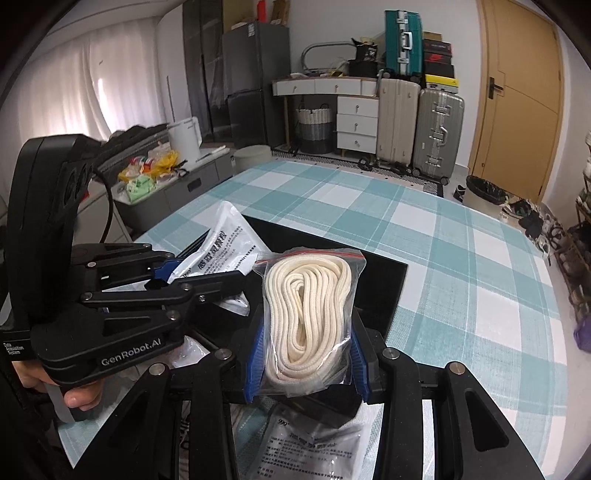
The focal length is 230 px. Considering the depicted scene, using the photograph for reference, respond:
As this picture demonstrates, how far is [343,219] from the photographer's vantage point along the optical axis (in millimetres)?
342

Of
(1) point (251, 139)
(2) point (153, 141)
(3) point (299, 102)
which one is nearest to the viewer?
(2) point (153, 141)

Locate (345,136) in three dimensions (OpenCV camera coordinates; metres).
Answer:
(0.328, -1.000, 1.701)

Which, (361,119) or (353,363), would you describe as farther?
(361,119)

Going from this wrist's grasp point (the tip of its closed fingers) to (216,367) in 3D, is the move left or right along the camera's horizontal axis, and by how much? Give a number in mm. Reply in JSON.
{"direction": "left", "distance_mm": 32}

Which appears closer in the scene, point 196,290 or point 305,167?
point 196,290

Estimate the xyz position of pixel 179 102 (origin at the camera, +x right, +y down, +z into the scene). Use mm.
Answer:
(-1764, -2124, 2240)

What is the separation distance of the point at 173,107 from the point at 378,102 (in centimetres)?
282.2

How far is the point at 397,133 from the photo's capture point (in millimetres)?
1458

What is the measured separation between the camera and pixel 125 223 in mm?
758

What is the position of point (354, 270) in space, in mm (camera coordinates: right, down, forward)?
(27, 9, 128)

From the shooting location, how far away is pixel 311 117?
170.4 cm

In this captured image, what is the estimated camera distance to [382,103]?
4.464ft

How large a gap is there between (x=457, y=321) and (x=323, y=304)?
18.5 cm

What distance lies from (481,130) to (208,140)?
320.4 centimetres

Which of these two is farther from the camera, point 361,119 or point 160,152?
point 361,119

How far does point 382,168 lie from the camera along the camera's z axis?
1663 millimetres

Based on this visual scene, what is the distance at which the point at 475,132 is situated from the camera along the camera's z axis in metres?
1.401

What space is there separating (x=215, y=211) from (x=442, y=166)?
5.530 feet

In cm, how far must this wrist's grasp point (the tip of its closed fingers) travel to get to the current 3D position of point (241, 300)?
5.4

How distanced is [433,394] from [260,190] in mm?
429

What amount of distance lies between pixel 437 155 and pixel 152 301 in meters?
1.829

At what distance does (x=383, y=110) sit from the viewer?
4.573ft

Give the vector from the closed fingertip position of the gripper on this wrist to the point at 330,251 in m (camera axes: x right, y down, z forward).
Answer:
(0.014, -0.039, 0.012)

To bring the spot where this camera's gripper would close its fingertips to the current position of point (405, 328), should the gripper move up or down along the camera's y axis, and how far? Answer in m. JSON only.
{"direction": "down", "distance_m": 0.035}

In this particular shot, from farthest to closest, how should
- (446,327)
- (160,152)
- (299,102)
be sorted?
(299,102) → (160,152) → (446,327)

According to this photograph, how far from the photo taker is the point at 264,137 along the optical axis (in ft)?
6.643
